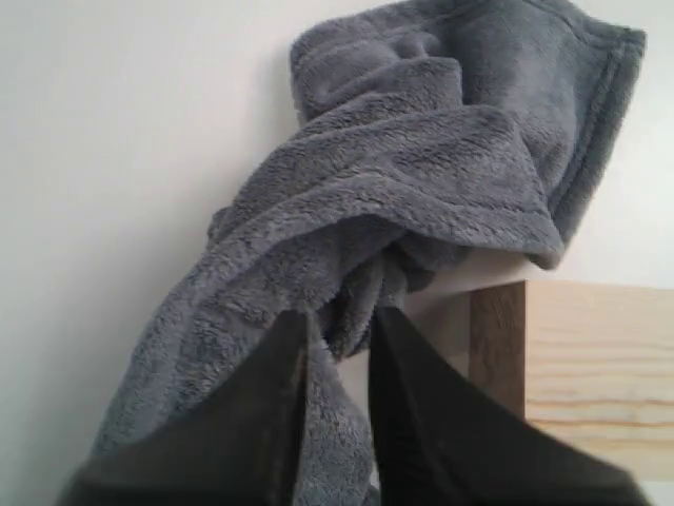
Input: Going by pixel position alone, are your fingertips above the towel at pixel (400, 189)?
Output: No.
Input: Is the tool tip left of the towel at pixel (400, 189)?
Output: Yes.
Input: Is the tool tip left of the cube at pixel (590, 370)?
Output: Yes.
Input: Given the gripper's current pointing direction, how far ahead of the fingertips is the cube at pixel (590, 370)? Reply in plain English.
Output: Still 0.080 m.
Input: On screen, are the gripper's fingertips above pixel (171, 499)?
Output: Yes.
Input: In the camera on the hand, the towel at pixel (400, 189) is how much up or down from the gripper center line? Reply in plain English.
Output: Shift 0.019 m up to line up.
